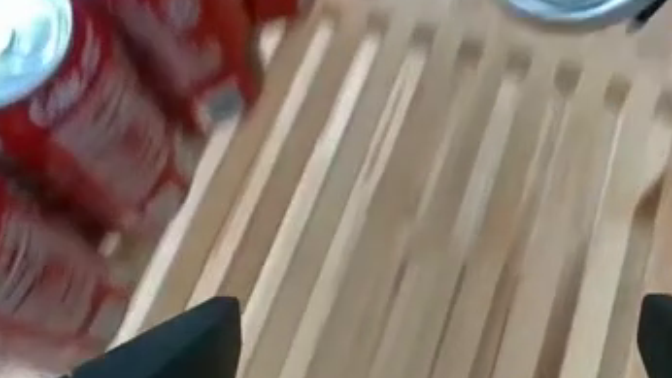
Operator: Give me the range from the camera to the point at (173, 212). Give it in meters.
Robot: Maybe 0.308m.
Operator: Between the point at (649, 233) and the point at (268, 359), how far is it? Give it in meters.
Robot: approx 0.189m
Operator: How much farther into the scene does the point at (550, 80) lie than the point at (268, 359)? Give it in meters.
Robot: The point at (550, 80) is 0.044m farther back.
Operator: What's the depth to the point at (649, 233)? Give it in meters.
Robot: That's 0.289m.
